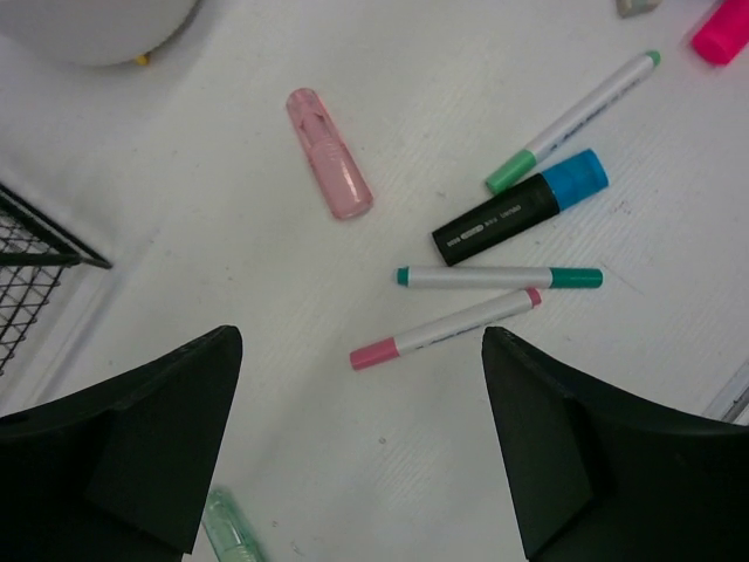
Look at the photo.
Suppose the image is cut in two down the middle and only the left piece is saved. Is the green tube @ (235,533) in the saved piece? yes
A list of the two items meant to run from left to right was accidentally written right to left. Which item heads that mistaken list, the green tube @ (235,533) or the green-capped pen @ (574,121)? the green-capped pen
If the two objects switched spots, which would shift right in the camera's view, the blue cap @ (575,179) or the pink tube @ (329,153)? the pink tube
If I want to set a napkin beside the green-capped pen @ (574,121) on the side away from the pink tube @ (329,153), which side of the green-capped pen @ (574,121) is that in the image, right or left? right
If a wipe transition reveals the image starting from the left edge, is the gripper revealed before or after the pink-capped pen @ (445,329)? before
